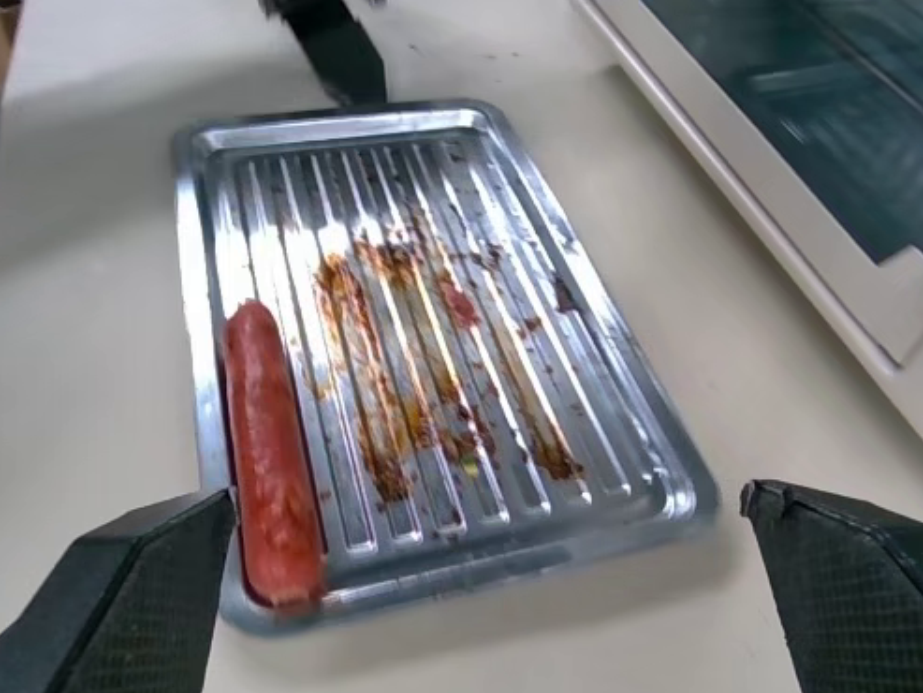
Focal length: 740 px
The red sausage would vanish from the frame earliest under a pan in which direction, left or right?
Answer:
right
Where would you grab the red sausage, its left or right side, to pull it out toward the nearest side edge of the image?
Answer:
left
